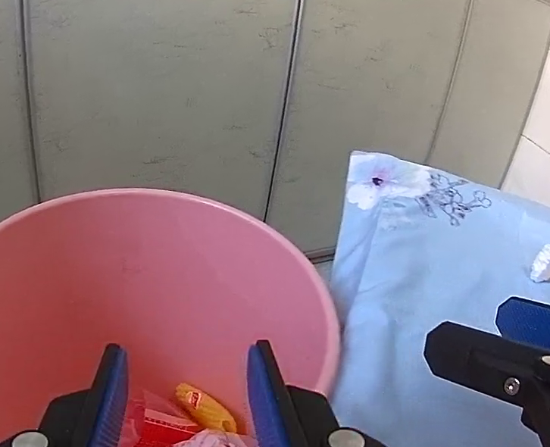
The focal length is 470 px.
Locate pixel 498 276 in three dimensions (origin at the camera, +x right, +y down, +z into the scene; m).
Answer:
(0.179, 0.039, 0.339)

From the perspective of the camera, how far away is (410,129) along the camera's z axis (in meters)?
0.93

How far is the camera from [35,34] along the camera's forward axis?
502mm

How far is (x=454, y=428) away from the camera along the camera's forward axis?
22.0 centimetres

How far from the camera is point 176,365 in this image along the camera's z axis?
39.1cm

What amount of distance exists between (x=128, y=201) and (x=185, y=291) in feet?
0.28

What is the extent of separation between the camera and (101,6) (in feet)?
1.73

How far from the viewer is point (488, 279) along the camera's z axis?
1.089 ft

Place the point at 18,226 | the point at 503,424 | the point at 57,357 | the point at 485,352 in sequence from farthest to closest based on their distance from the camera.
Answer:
the point at 57,357
the point at 18,226
the point at 503,424
the point at 485,352

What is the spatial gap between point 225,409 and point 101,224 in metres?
0.19

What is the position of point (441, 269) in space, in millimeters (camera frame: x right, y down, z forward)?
(124, 33, 331)

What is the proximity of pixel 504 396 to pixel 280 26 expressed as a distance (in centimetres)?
64.8

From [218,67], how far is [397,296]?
488 mm

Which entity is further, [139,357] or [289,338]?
[139,357]

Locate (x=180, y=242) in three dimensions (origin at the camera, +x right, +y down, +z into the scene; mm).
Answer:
(-69, 14, 339)

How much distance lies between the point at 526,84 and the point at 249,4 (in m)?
0.81

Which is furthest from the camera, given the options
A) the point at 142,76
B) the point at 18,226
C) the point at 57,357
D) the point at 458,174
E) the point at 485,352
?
the point at 458,174

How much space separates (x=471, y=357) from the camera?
13.6cm

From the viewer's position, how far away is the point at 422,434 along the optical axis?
0.700 ft

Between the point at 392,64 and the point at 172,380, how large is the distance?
673 millimetres

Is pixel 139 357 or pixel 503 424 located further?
pixel 139 357

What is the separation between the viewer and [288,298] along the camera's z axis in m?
0.29

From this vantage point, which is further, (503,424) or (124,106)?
(124,106)
